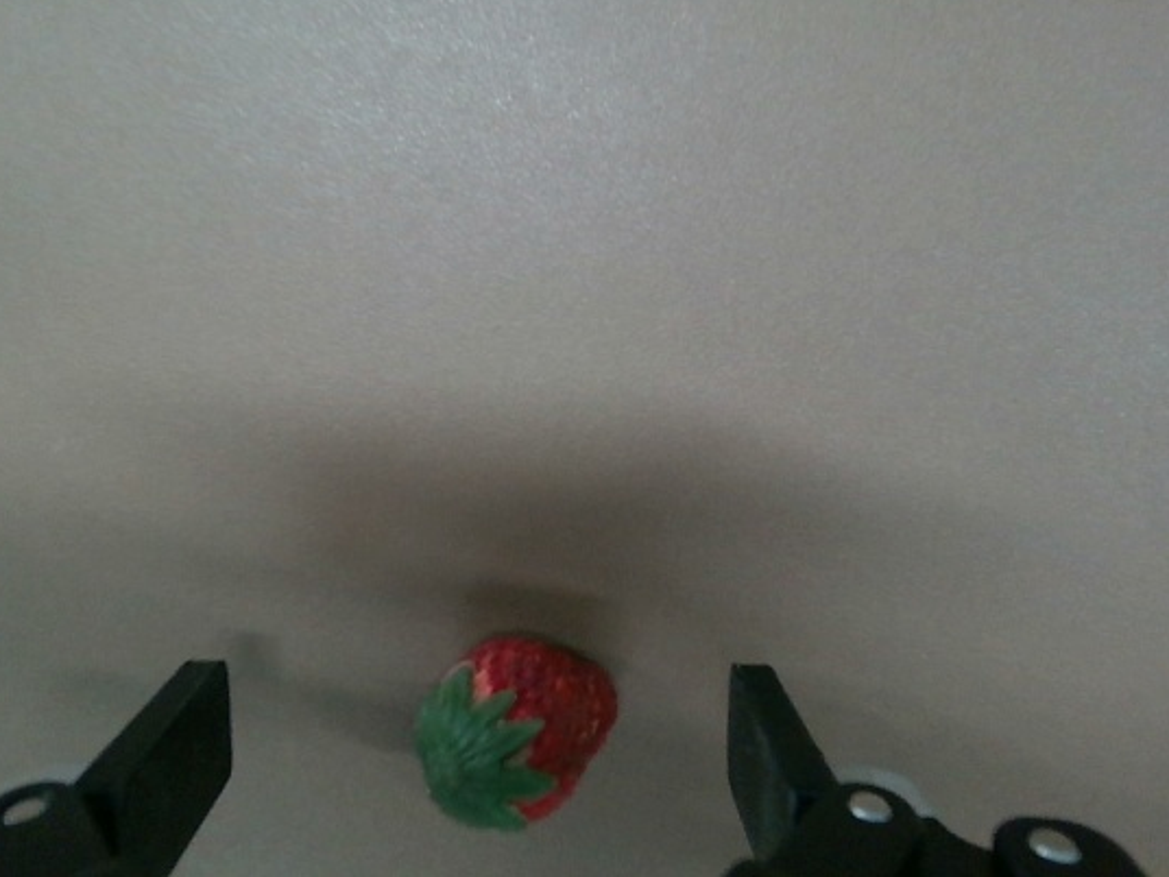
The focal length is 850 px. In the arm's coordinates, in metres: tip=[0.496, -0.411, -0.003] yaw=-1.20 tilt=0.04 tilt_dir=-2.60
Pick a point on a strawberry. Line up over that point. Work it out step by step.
Strawberry: pixel (515, 723)
Going straight down, the gripper lands at: (481, 682)
Error right in the image ≈ 0.007 m
Error up in the image ≈ 0.001 m
Image right, in the arm's axes = (cos(yaw), sin(yaw)) = (cos(-1.20), sin(-1.20)) = (0.362, -0.932)
Image up, in the arm's axes = (-sin(yaw), cos(yaw)) = (0.932, 0.362)
Move = error right × image right + error up × image up = 0.007 × (0.362, -0.932) + 0.001 × (0.932, 0.362) = (0.003, -0.006) m
Goal = tip + move = (0.496, -0.411) + (0.003, -0.006) = (0.499, -0.417) m
Length of the move = √(0.003² + (-0.006)²) = 0.007 m
Lined up before moving (within 0.02 m)? 0.007 < 0.02, so yes
